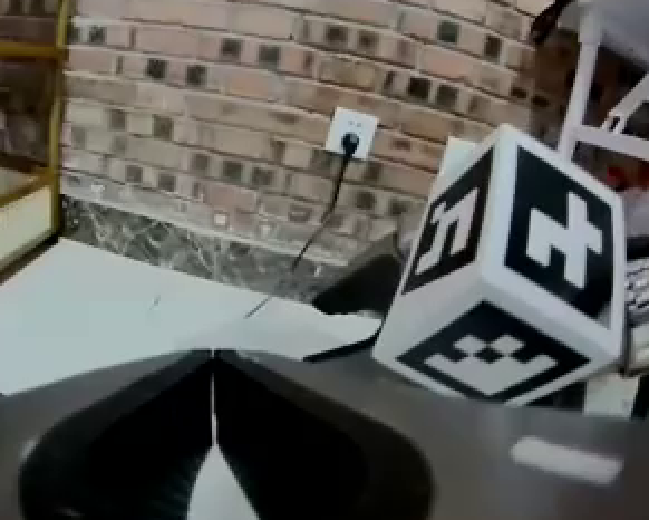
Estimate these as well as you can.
depth check: point (x=467, y=177) vs point (x=52, y=36), which is farther
Answer in a sentence.
Answer:
Point (x=52, y=36) is further.
Point (x=50, y=126) is how far from the camera? In meters, please. Tell me briefly.
Answer:
Maybe 0.50m.
Estimate the camera's range to point (x=1, y=335). In meters, please. Tell me briefly.
Answer:
0.38m or so.
Camera-to-point (x=447, y=268) range? In meters, please. Tell me briefly.
Answer:
About 0.12m.
